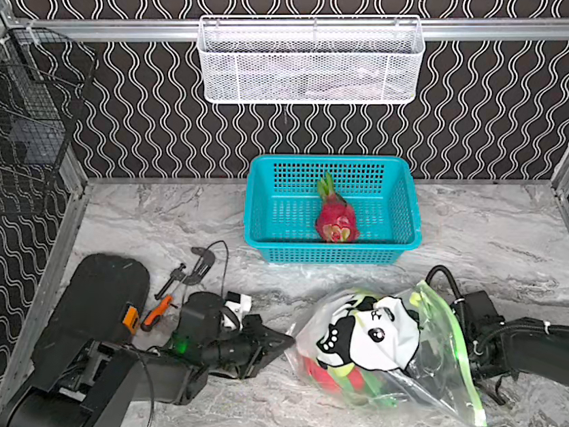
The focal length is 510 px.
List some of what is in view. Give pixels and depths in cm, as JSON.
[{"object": "black wire mesh basket", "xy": [5, 133], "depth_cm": 96.7}, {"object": "white wire mesh basket", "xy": [310, 62], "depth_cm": 105.3}]
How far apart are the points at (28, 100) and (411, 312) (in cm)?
87.4
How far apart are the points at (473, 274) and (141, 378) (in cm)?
76.8
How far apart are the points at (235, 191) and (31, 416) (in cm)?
80.0
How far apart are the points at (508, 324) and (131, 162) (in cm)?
92.1
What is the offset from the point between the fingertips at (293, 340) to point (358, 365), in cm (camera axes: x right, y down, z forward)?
10.1, 1.3, -11.9
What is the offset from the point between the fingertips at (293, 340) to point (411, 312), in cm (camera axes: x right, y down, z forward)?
19.6, -6.1, -6.8
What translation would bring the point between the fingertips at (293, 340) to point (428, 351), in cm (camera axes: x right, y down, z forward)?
21.2, -0.7, -11.3
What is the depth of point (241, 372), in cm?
85.8
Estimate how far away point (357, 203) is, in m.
1.18
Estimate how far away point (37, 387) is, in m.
0.49
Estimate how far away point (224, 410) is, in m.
0.89
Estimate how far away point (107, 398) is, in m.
0.48
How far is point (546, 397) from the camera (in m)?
0.90
